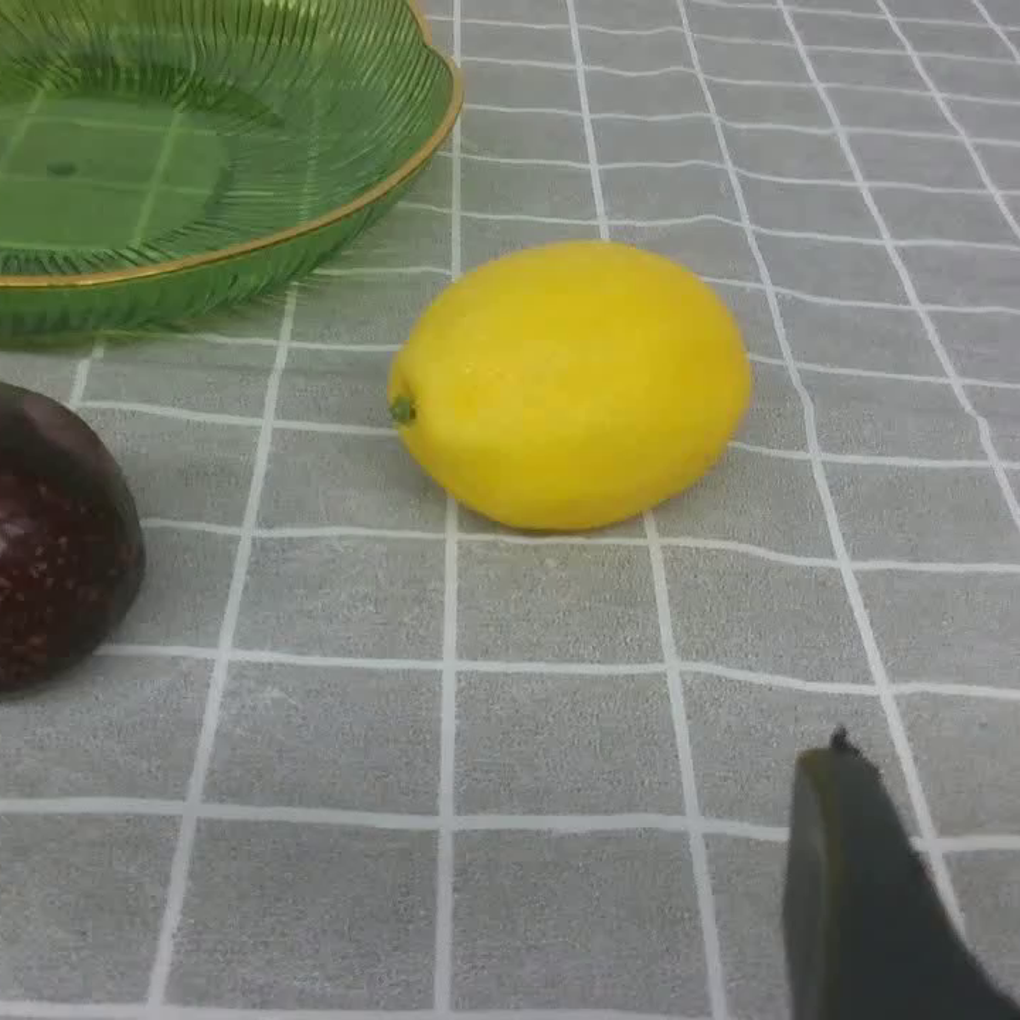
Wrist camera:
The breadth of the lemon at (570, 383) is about 3 inches.
